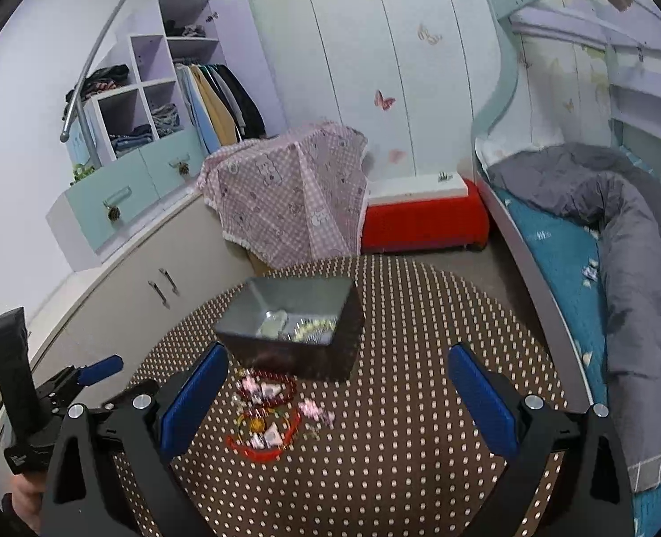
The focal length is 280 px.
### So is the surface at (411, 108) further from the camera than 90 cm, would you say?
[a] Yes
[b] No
a

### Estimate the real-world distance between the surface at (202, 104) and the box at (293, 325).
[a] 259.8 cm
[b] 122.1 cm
b

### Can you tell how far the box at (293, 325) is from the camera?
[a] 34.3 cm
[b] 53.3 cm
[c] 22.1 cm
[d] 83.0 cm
a

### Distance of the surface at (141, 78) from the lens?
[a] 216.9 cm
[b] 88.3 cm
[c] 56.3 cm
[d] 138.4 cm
b

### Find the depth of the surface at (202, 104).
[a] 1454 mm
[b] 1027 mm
b

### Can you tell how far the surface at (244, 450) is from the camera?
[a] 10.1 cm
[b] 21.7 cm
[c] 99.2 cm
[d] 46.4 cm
b

